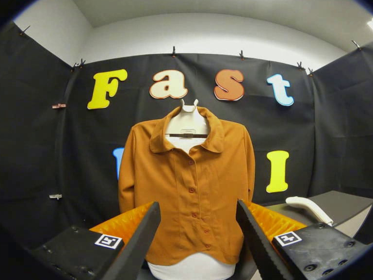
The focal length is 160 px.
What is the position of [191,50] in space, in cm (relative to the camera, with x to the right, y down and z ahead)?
(2.2, -79.0, 105.5)

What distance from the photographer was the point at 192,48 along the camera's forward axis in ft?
3.492

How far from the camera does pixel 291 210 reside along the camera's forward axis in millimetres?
453

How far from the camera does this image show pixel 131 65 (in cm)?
98.8

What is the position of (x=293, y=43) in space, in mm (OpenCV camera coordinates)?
(1129, -1198, 1100)

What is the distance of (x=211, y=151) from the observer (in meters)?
0.463

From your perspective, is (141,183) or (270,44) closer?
(141,183)

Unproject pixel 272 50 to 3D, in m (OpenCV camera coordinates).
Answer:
(0.763, -0.929, 1.063)

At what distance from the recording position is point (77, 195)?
0.879 meters

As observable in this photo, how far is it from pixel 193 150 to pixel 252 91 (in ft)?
2.450

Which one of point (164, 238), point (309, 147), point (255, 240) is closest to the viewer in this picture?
point (255, 240)

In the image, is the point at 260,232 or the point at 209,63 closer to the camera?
the point at 260,232

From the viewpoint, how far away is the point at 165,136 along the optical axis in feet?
1.636

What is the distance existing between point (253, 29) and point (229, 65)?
814 mm

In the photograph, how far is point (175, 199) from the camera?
43.3 cm

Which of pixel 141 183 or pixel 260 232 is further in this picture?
pixel 141 183

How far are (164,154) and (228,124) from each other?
0.229 m

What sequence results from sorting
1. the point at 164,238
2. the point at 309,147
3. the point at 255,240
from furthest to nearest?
the point at 309,147 > the point at 164,238 > the point at 255,240

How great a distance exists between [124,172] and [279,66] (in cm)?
130.0

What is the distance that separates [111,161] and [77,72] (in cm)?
93.1

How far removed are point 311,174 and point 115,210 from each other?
4.550 feet

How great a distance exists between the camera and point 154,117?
0.932 m

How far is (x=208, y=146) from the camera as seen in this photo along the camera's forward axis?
46.0cm
